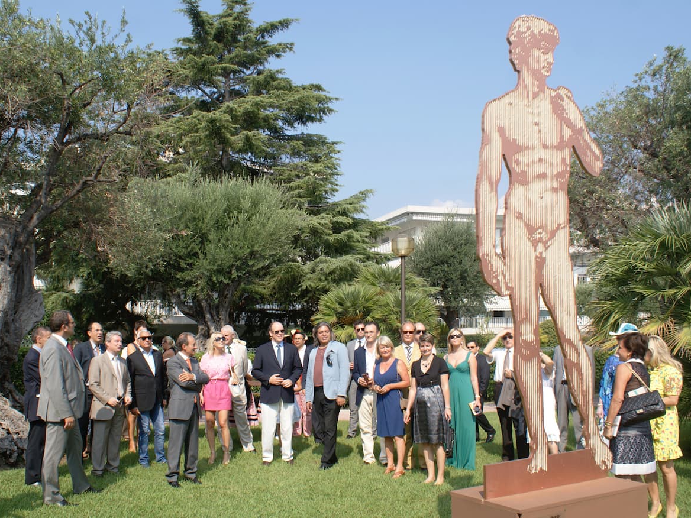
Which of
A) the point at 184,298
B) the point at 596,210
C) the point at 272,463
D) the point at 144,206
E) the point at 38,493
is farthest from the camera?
the point at 184,298

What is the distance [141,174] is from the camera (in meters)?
12.6

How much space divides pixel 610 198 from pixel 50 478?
56.5ft

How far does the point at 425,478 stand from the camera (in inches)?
296

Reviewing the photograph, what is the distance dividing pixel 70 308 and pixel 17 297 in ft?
51.3

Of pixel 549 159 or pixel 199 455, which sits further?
pixel 199 455

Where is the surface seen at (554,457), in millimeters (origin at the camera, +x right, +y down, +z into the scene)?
(1769, 1689, 5046)

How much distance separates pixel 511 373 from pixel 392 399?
1.58 m

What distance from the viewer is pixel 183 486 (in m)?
7.16

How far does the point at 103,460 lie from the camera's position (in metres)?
7.87

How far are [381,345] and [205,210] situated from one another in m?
13.2

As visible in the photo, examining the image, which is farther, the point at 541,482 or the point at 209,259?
the point at 209,259

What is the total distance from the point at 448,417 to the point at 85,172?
8.36m

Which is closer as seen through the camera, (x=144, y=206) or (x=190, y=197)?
(x=144, y=206)

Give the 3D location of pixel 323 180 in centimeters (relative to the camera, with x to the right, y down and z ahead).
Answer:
(-96, -342, 2579)

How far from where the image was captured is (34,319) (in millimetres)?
10519

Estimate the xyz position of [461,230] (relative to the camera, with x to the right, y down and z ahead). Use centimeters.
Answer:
(565, -140, 2907)

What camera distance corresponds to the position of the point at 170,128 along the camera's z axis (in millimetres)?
24160

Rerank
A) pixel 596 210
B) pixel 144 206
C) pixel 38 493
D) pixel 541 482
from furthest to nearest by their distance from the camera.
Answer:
pixel 596 210
pixel 144 206
pixel 38 493
pixel 541 482

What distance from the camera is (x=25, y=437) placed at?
8468 mm

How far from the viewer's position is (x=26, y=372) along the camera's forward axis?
23.1ft

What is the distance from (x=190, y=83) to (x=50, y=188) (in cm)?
1713

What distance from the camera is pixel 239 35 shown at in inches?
1075
